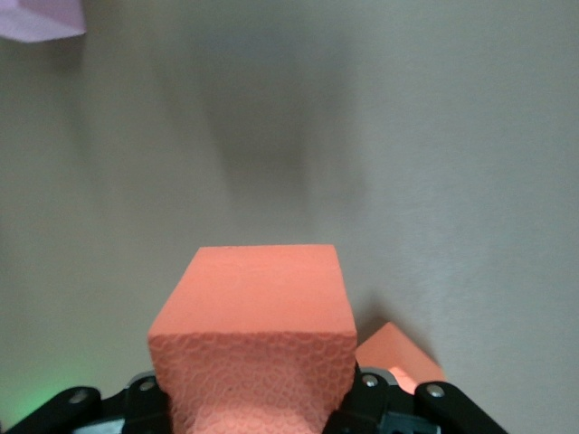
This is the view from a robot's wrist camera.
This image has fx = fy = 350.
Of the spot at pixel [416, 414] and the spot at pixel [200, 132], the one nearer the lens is the spot at pixel [416, 414].
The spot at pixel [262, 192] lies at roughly 28.8 centimetres from the camera.
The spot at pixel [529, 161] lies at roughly 24.4 centimetres from the camera.
